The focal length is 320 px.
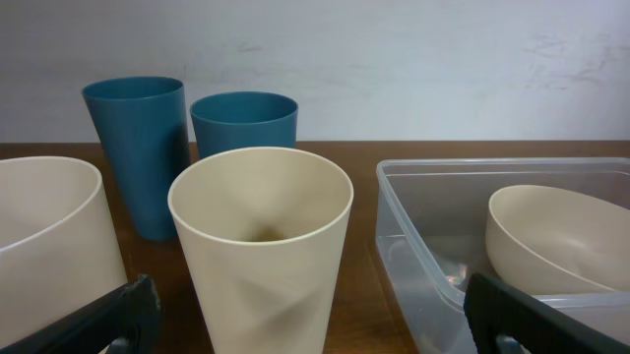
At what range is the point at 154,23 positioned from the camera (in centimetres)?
52.0

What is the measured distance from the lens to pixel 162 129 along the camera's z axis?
0.30 meters

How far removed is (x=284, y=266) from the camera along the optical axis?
141 mm

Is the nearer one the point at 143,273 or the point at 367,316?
the point at 367,316

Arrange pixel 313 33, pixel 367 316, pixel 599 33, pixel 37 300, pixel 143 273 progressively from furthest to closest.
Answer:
pixel 599 33 → pixel 313 33 → pixel 143 273 → pixel 367 316 → pixel 37 300

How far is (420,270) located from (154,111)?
0.874ft

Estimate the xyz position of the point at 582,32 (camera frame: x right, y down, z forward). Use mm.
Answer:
(513, -281, 611)

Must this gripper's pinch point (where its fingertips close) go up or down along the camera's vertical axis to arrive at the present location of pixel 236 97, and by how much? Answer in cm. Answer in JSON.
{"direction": "up", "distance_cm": 11.1}

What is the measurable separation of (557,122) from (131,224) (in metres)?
0.84

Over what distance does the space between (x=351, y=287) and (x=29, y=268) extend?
10.01 inches

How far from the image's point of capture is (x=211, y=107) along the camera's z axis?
294 mm

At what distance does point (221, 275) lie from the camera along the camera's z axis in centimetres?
14.4

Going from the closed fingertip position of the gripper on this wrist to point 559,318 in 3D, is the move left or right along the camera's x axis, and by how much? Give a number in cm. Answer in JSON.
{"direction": "right", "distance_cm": 5.1}

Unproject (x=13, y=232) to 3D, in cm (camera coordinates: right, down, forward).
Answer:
(-20.9, 3.8, 21.8)

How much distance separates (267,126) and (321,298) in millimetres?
136

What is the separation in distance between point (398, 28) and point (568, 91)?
0.41 metres

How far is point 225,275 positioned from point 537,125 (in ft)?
2.57

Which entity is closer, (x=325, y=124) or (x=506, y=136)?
(x=325, y=124)

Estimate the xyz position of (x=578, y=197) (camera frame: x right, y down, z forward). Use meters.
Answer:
(0.294, 0.022, 0.355)

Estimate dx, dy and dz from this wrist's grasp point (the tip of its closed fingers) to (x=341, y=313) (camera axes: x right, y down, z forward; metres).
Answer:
(0.024, 0.092, 0.201)

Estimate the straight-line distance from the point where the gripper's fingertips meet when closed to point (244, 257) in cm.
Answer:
5.0

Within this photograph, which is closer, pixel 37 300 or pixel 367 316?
pixel 37 300

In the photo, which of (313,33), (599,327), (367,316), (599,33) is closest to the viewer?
(599,327)

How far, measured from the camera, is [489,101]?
657 millimetres

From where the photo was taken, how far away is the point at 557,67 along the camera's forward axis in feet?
2.09

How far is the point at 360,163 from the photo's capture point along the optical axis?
0.57 meters

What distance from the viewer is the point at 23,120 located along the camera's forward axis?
56.6 centimetres
